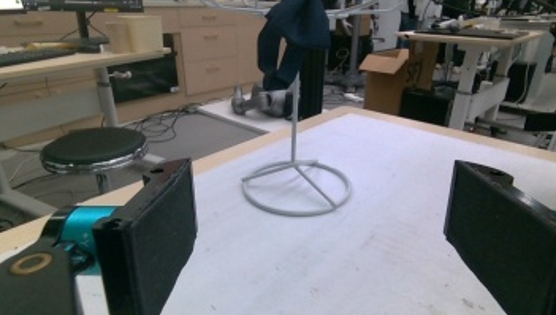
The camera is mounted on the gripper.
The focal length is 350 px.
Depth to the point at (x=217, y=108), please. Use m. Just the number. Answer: 2.92
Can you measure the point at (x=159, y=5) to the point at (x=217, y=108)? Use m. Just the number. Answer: 0.88
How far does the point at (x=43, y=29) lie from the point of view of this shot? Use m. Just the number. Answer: 2.09
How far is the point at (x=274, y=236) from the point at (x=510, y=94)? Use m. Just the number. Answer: 3.43
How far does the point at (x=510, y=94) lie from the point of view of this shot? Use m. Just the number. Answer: 3.00
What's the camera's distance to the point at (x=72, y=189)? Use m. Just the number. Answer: 1.72
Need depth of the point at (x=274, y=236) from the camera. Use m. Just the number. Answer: 0.35
